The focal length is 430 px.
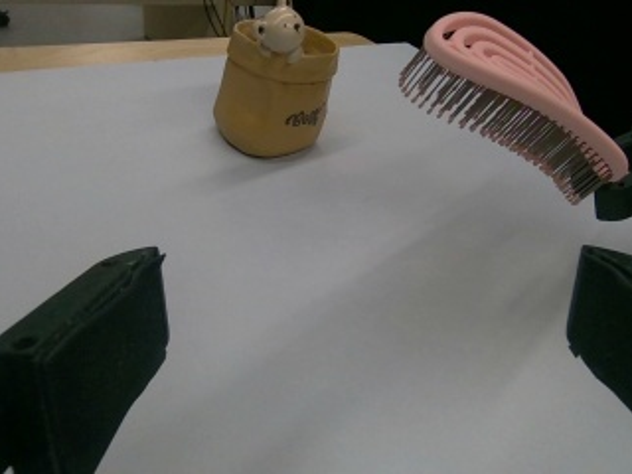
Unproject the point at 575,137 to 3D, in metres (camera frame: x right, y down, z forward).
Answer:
(0.113, -0.043, 0.183)

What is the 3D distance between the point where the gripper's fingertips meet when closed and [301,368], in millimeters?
99

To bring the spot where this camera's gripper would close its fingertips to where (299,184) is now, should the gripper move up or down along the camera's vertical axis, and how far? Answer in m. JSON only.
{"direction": "up", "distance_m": 0.045}

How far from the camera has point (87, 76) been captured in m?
0.354

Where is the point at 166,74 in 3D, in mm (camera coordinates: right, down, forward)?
(-135, -148, 389)

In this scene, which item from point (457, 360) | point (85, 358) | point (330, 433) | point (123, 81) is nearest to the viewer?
point (85, 358)

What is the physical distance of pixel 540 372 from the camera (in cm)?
22.6

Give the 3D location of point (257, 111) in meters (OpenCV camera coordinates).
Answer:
(-0.040, -0.086, 0.294)

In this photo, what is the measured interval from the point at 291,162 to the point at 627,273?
0.876 feet

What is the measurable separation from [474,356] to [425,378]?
35mm

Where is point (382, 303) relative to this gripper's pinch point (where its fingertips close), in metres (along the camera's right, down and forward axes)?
(0.025, 0.029, 0.125)

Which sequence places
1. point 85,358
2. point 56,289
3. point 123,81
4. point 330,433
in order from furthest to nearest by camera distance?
point 123,81, point 56,289, point 330,433, point 85,358

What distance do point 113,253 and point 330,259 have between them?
0.387 ft

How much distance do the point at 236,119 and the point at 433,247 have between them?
0.163m

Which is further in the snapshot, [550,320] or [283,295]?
[550,320]

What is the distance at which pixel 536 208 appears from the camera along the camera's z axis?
35.9 centimetres

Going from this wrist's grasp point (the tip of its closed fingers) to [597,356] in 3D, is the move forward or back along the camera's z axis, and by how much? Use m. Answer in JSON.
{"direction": "back", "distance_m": 0.032}

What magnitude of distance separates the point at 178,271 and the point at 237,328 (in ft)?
0.151

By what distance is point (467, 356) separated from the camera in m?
0.223

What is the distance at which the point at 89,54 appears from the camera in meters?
0.424

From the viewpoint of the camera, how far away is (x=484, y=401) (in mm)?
205

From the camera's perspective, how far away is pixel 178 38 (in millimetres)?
1808

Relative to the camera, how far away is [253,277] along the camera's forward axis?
231 millimetres

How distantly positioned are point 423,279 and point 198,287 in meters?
0.132

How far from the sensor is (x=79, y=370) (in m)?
0.063

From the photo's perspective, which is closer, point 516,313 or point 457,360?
point 457,360

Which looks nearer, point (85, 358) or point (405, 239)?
point (85, 358)
